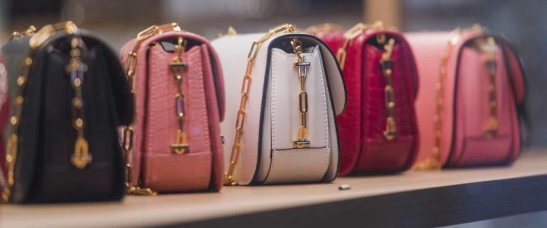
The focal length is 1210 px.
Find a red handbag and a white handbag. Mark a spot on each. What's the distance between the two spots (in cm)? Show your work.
Red handbag: pixel (375, 98), depth ≈ 130.1 cm
White handbag: pixel (280, 107), depth ≈ 119.1 cm
Gap across the image ≈ 10.4 cm
Depth gap = 130.1 − 119.1 = 11.0 cm
Straight-line distance = √(gap across the image² + depth gap²) = √(10.4² + 11.0²) = 15.1 cm
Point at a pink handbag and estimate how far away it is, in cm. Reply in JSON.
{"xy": [173, 112], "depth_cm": 111.5}
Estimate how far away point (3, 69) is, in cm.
104.5
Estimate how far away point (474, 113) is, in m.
1.406
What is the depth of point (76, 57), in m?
1.027
